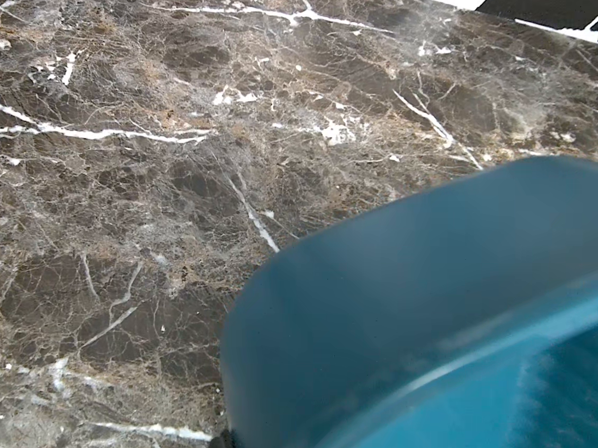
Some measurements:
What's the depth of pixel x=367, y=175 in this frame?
The camera is separated from pixel x=367, y=175 by 0.351m.
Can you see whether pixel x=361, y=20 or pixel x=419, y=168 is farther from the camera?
Looking at pixel x=361, y=20 and pixel x=419, y=168, the one further back is pixel x=361, y=20.
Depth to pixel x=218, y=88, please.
The range from the camera to pixel x=218, y=88 is 0.353m.
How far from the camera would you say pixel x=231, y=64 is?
The range from the camera to pixel x=231, y=64 is 0.372m.
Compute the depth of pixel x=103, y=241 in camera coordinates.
Pixel x=103, y=241 is at a depth of 0.256m.
